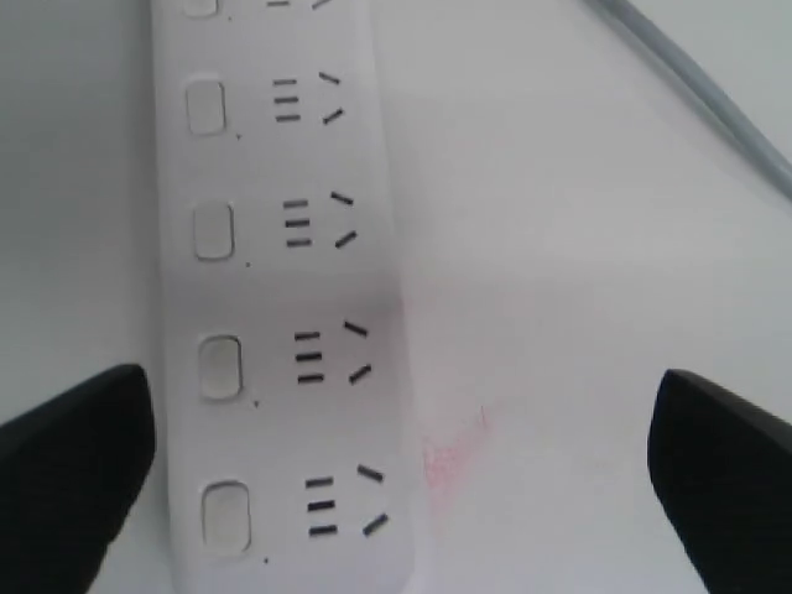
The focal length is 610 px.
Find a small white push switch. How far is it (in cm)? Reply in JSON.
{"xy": [227, 501], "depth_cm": 17.3}
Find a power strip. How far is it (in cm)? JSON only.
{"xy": [290, 395], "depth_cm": 18.0}
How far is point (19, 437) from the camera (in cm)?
8.6
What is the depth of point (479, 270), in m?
0.223
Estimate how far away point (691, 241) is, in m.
0.231
